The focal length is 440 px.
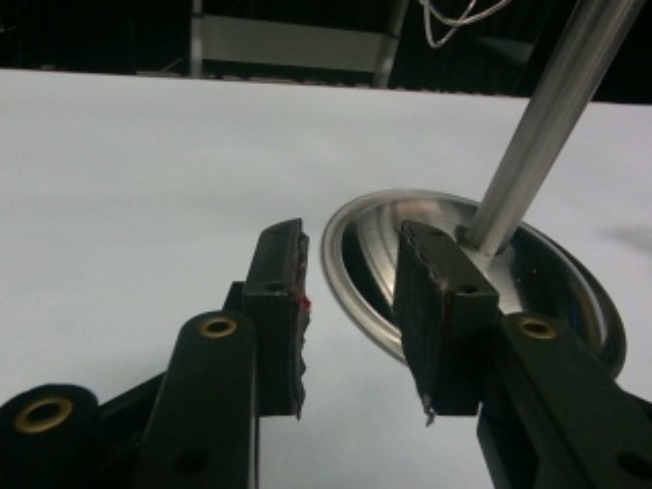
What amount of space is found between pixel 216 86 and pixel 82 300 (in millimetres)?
245

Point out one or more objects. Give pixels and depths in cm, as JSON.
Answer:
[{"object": "pole", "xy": [540, 131], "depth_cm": 17.5}]

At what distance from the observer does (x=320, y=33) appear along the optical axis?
161.1 centimetres

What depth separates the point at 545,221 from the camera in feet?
0.938

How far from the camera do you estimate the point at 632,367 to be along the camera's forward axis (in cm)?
19.6

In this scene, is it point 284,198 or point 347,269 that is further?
point 284,198

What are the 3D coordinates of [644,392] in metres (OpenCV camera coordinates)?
(0.131, 0.061, 0.186)

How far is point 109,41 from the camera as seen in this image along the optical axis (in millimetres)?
1419

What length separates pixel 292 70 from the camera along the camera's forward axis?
171.5 cm

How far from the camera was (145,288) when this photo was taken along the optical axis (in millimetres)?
177

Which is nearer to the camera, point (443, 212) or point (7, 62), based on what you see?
point (443, 212)

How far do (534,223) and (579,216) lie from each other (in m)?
0.042

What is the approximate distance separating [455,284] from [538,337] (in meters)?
0.015

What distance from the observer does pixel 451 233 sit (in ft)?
0.785

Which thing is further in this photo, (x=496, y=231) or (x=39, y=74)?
(x=39, y=74)

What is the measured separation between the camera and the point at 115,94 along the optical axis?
31.1 centimetres

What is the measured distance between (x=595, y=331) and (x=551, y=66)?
118 mm

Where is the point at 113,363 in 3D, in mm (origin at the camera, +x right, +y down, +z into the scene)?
(-73, 41, 148)
